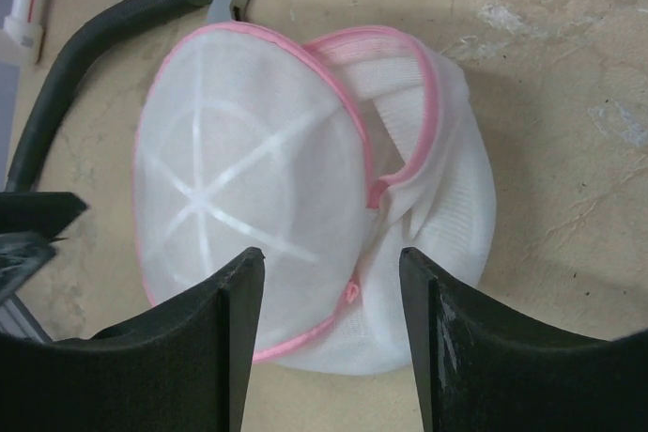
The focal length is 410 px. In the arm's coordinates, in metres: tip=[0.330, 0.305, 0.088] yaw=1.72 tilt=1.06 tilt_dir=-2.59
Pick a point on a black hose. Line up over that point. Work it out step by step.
Black hose: pixel (104, 27)
Going straight down, the gripper lands at: (379, 250)
Offset right in the image ≈ -0.259 m
Offset up in the image ≈ 0.176 m
Image right, in the arm's axes = (cos(yaw), sin(yaw)) = (cos(1.72), sin(1.72)) = (-0.149, 0.989)
Image up, in the arm's axes = (-sin(yaw), cos(yaw)) = (-0.989, -0.149)
Move = offset right × image right + offset up × image up = -0.259 × (-0.149, 0.989) + 0.176 × (-0.989, -0.149) = (-0.135, -0.282) m
Target = tip + move = (0.330, 0.305) + (-0.135, -0.282) = (0.195, 0.023) m
Distance to move = √((-0.135)² + (-0.282)²) = 0.313 m
Lined up before the move (within 0.02 m)? 0.313 ≥ 0.02, so no
